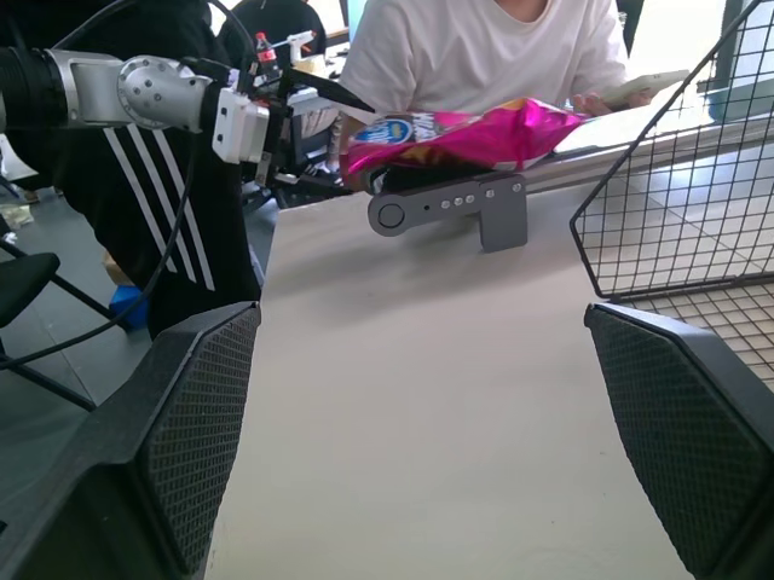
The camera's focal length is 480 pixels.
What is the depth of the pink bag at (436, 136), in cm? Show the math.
Real span ~ 18.4 cm
Edges: (351, 139), (569, 133)
Span in the image = sqrt((569 - 351)**2 + (139 - 133)**2) = 218 px
Distance = focal length * real span / span in the image = 480 * 18.4 / 218 = 40.5 cm
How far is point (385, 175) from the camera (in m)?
0.42
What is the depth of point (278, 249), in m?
0.55
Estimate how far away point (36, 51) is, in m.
0.35
